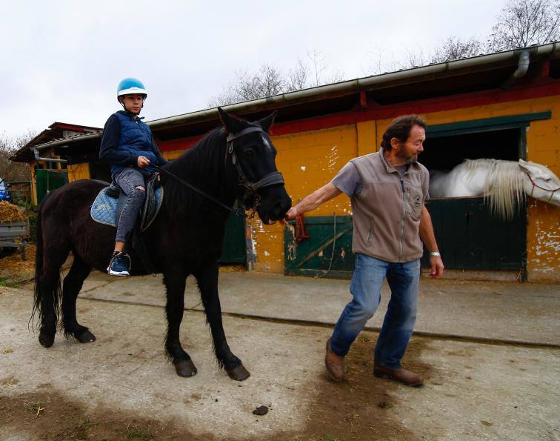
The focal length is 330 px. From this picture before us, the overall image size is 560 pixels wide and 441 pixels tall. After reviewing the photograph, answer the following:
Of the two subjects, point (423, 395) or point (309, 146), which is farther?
point (309, 146)

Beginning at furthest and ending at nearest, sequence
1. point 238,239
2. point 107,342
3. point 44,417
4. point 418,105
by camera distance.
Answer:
point 238,239, point 418,105, point 107,342, point 44,417

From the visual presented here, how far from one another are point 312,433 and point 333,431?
131mm

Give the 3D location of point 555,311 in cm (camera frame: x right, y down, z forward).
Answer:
(327, 108, 384)

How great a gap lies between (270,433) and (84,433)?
1.12 m

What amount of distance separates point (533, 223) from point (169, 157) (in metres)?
7.22

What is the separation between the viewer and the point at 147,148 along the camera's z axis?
9.92 feet

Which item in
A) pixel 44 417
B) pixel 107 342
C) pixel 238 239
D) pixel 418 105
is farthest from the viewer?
pixel 238 239

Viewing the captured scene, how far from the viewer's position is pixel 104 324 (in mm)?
3874

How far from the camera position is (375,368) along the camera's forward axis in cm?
256

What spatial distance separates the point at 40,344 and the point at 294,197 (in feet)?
14.6

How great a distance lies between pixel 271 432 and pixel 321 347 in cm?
126

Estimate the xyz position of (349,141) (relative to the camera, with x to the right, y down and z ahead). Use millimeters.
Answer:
(1262, -1431, 5946)

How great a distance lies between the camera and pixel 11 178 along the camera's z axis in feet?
81.4

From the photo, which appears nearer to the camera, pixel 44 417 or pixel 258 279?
pixel 44 417

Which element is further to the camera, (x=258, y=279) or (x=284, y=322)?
(x=258, y=279)

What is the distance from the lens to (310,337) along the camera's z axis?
339 cm

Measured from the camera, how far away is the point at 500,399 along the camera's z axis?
2202 millimetres

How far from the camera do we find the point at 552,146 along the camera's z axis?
4881 millimetres

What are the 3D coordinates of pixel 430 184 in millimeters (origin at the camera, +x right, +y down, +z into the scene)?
(2833, -684, 6112)

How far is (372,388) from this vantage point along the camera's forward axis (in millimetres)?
2389

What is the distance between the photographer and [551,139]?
488cm

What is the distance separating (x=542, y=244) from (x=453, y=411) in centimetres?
416
